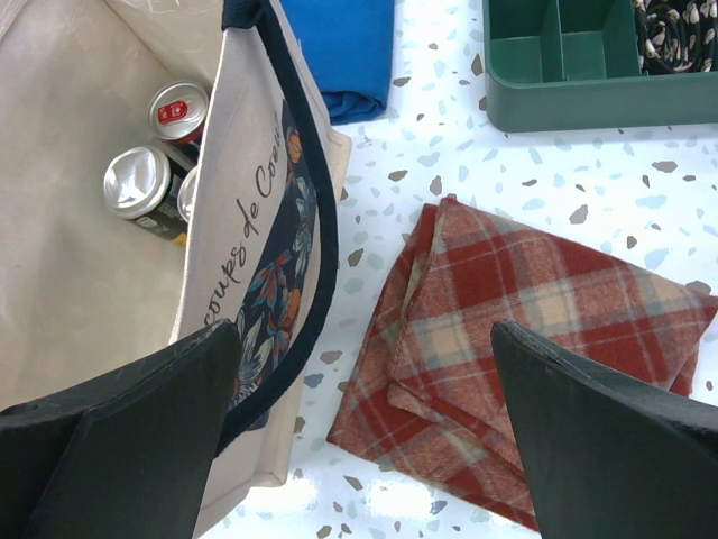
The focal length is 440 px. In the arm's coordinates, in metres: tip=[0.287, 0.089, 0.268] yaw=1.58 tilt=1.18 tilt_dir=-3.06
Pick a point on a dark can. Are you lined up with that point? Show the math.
Dark can: at (143, 180)
Where the gripper would land, going straight down: (415, 376)
Offset right in the picture ≈ -0.177 m
Offset up in the picture ≈ 0.129 m
Picture right, in the arm's axes = (cos(yaw), sin(yaw)) = (cos(1.58), sin(1.58)) = (-0.009, 1.000)
Picture up, in the arm's axes = (-sin(yaw), cos(yaw)) = (-1.000, -0.009)
Move = offset right × picture right + offset up × picture up = -0.177 × (-0.009, 1.000) + 0.129 × (-1.000, -0.009) = (-0.127, -0.178) m
Goal = tip + move = (0.287, 0.089) + (-0.127, -0.178) = (0.160, -0.089) m
Length of the move = √((-0.127)² + (-0.178)²) = 0.219 m
Lined up (within 0.02 m)? 0.219 ≥ 0.02, so no
